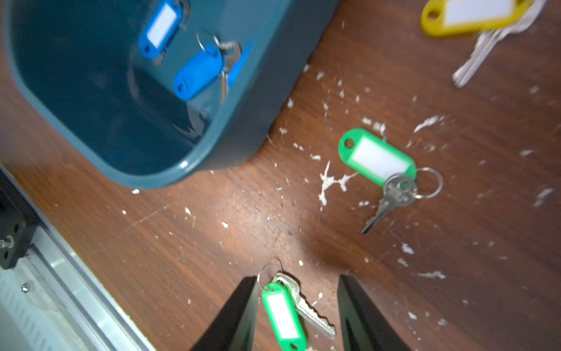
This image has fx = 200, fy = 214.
If a pointer landed on the yellow tag at pixel 448,17 when it was meant for the green-tagged key at pixel 277,299, which direction would correct it, left or right?
left
If the items were numbered upward starting from the bottom of the picture, which of the green-tagged key at pixel 277,299 or the blue-tagged key at pixel 201,70 gets the larger number?
the blue-tagged key
If the wrist camera rolled 180 degrees about its lens axis, on which side of the yellow tag at pixel 448,17 would the green-tagged key at pixel 277,299 appear, right or left?
right
